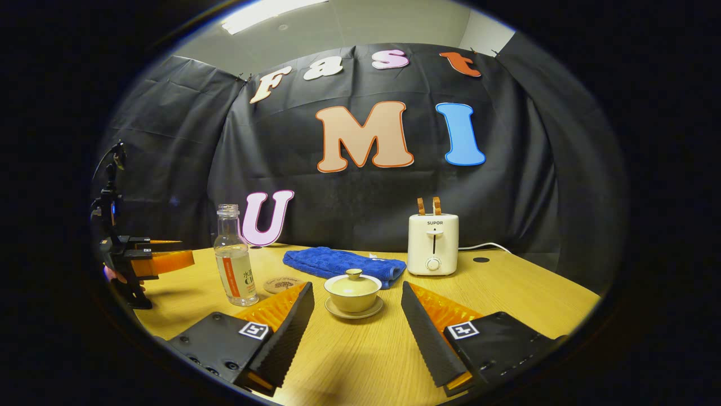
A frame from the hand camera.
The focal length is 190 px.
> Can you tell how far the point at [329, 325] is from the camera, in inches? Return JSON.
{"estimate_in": 8.5}
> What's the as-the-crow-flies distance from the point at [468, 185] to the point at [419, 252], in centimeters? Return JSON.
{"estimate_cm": 37.0}
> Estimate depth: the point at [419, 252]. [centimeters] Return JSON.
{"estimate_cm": 41.9}
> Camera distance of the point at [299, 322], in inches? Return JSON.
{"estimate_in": 3.8}
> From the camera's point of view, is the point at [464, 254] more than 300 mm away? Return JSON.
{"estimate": true}
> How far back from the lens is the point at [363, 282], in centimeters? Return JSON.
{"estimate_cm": 25.3}
